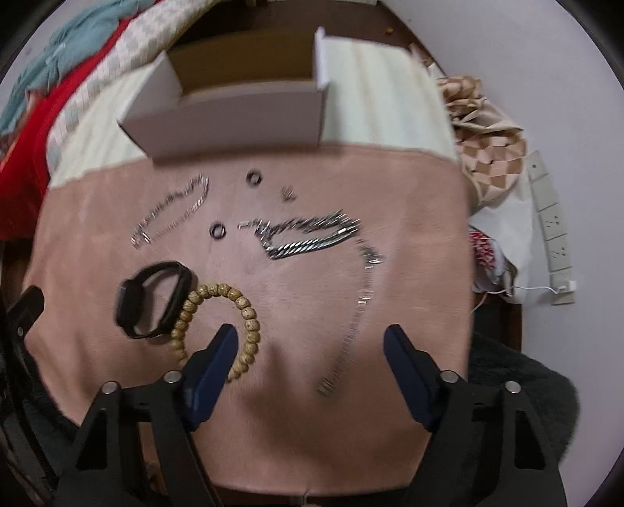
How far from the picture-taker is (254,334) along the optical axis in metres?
0.168

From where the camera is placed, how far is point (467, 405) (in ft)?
0.176

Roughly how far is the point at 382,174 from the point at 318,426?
0.717 ft

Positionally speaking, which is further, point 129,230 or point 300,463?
point 129,230

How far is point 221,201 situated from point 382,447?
0.250m

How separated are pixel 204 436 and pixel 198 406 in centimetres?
14.3

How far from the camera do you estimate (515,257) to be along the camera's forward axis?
0.423m

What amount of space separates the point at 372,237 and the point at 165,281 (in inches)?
6.88

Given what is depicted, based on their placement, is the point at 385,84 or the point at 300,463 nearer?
the point at 300,463

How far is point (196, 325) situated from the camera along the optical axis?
0.170m

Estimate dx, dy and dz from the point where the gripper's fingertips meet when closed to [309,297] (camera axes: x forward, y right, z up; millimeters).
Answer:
(48, -2, 12)

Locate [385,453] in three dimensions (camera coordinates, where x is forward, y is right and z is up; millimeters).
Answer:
(151, 64, -161)

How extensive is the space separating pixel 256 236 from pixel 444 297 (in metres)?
0.163

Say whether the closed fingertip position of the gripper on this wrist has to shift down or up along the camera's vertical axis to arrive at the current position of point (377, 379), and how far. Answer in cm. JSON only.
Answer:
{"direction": "down", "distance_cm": 5.2}

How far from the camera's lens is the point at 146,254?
0.180 m

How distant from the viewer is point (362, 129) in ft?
0.682

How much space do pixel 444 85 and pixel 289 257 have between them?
0.643m

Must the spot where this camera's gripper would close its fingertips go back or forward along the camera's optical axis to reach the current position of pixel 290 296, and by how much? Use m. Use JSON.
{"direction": "forward", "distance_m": 0.047}

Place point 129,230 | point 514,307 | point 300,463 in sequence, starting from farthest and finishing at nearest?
1. point 514,307
2. point 129,230
3. point 300,463

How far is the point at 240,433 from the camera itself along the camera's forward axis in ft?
0.504

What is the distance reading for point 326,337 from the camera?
6.75 inches

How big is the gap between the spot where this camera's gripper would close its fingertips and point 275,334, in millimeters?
52

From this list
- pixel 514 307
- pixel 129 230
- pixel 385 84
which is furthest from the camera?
pixel 514 307

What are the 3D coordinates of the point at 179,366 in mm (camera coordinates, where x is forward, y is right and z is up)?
(162, -106, -83)

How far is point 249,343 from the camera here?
0.546ft

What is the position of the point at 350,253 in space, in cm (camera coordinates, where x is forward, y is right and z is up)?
(18.4, 3.0, 0.9)

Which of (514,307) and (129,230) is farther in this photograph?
(514,307)
